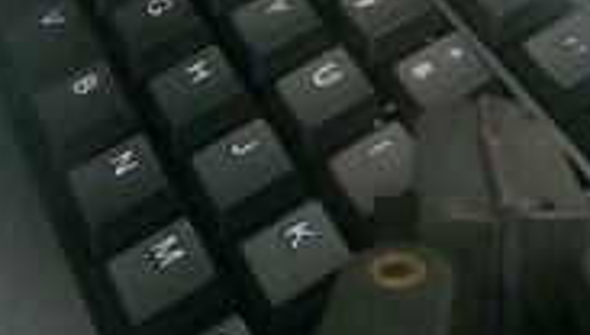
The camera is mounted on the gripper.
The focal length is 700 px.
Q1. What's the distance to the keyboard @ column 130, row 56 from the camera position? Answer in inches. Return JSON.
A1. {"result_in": 5.4}

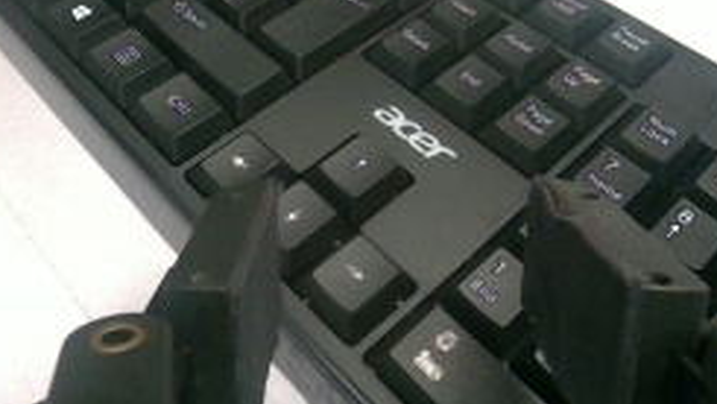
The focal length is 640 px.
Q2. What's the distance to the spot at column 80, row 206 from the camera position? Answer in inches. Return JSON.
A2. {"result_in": 6.3}

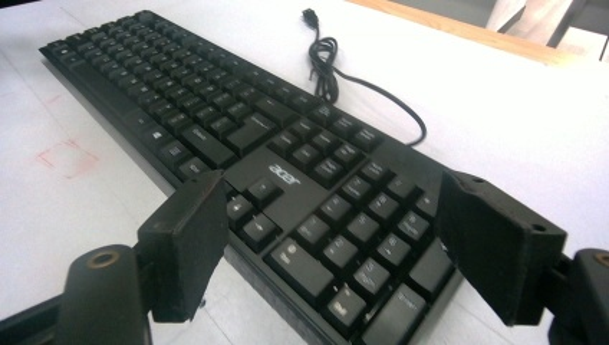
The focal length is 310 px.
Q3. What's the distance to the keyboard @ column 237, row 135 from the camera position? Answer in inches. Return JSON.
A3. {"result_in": 8.5}

